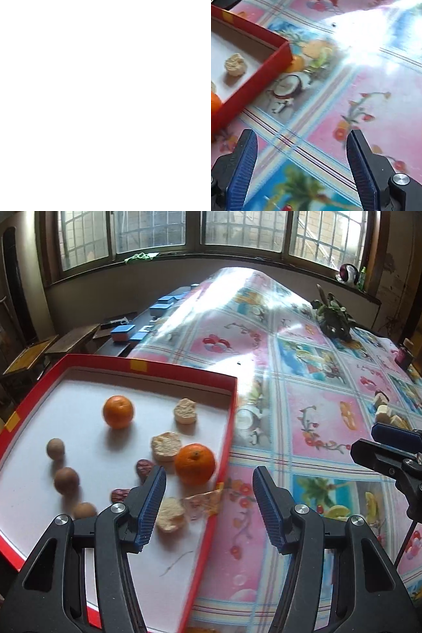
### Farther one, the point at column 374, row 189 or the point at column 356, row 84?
the point at column 356, row 84

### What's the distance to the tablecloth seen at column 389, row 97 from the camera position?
~0.212 m

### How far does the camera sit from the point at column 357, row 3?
~0.305 m

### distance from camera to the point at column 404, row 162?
~0.175 m

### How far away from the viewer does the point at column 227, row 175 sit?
~0.078 m

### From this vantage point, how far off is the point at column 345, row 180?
~0.175 m

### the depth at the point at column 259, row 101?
~0.231 m

